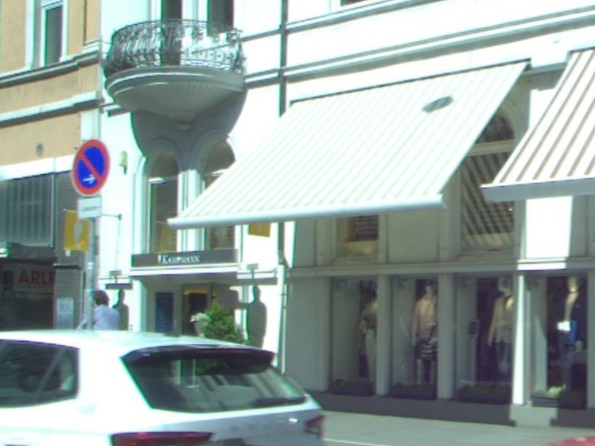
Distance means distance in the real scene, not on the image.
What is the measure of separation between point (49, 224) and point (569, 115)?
1222 cm

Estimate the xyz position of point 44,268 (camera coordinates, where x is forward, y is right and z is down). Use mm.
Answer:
(19143, -5452, 1026)

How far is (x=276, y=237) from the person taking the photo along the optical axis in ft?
45.3

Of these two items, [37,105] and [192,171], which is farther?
[37,105]

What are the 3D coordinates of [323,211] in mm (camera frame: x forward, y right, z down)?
(9835, 340, -135)

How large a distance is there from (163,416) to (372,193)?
5.73 m

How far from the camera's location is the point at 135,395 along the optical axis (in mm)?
4330

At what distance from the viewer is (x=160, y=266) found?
15580mm

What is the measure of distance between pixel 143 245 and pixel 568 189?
1026cm

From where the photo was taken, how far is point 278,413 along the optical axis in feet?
15.1

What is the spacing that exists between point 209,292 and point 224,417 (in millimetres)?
11148

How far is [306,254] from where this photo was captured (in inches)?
528

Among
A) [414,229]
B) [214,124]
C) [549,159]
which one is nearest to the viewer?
[549,159]

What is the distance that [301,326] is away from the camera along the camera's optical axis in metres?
13.4

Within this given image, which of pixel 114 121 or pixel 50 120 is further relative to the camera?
pixel 50 120

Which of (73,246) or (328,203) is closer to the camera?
(328,203)

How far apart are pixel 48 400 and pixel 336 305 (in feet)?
29.3

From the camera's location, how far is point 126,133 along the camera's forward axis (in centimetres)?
1680

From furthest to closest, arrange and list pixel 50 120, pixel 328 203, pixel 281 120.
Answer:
pixel 50 120
pixel 281 120
pixel 328 203

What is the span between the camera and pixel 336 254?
13.2 meters

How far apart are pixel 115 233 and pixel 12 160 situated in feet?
13.5

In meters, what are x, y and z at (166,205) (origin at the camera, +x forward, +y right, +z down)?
(16.71, -2.49, -0.30)

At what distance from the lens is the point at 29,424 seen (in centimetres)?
456
